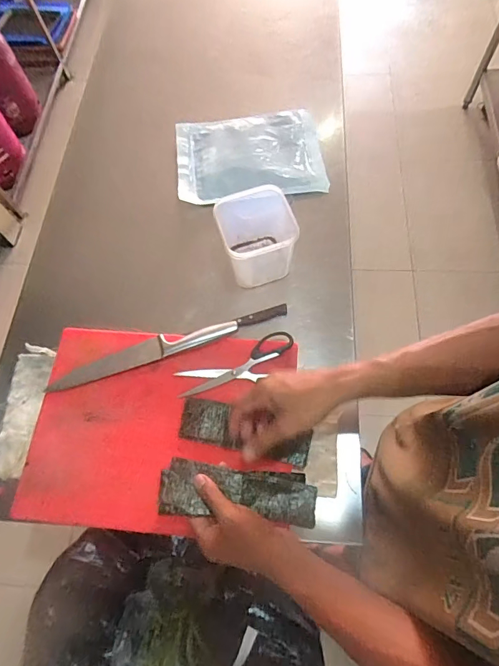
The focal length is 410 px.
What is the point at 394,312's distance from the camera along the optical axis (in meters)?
1.712

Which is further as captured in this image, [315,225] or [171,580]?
[171,580]

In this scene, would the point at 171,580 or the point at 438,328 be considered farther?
the point at 438,328

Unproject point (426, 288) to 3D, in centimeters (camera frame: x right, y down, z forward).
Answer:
(72.5, -18.0, 166.0)

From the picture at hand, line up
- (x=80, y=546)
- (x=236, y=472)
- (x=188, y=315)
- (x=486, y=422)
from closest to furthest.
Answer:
(x=486, y=422)
(x=236, y=472)
(x=188, y=315)
(x=80, y=546)

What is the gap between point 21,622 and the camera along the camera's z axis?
4.280 feet

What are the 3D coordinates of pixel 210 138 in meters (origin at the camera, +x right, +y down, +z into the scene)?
(-0.079, -0.395, 0.826)

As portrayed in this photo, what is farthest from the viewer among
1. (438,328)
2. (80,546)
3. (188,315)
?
(438,328)

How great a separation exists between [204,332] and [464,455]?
397 millimetres

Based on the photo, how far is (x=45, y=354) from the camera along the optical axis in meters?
0.676

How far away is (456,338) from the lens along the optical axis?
1.455ft

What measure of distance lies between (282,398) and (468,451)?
7.47 inches

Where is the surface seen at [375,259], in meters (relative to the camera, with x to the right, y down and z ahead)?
(0.503, -0.292, 1.617)

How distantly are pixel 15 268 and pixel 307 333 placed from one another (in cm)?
158.9

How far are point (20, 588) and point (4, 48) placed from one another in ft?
6.951

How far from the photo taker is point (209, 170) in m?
0.786

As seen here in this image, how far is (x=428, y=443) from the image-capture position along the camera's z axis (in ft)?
1.479

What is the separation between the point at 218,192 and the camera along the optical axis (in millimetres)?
777

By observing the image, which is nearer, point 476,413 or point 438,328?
point 476,413

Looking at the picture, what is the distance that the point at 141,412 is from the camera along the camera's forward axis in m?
0.616

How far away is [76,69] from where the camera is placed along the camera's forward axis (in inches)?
77.60

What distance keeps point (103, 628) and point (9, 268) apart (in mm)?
1476

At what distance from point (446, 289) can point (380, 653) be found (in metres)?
1.531
